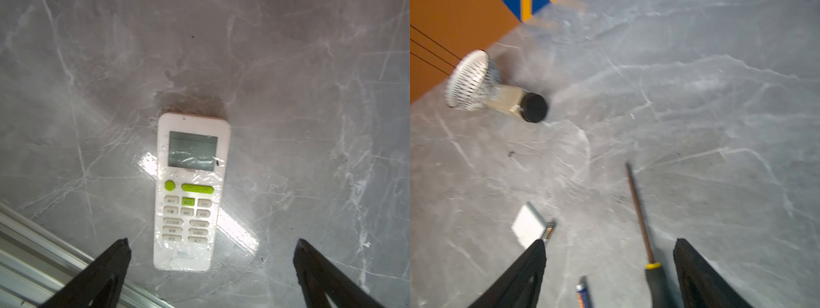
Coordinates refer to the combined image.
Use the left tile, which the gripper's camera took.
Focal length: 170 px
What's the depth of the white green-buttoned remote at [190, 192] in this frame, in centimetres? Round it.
15

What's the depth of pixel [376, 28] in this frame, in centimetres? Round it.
12

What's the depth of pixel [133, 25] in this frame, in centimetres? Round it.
12

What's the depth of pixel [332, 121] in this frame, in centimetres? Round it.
14

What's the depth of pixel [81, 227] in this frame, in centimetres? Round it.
17

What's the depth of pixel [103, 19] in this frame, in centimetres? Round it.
12

